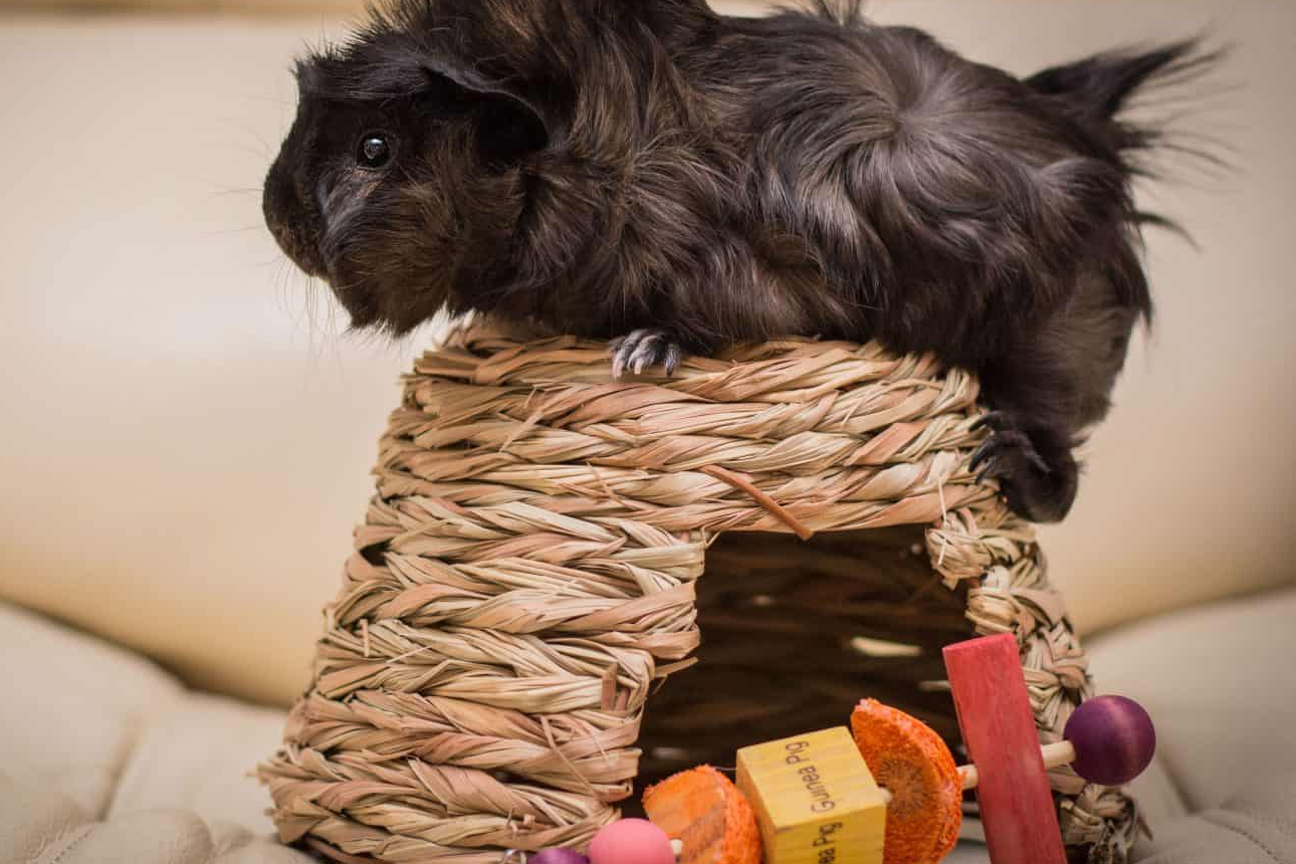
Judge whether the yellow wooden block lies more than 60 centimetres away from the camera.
No
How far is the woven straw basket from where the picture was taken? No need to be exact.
47 centimetres
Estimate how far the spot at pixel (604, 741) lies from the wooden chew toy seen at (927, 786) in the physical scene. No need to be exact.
7 centimetres
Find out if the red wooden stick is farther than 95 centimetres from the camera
No
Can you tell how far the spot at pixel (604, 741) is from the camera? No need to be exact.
46 centimetres
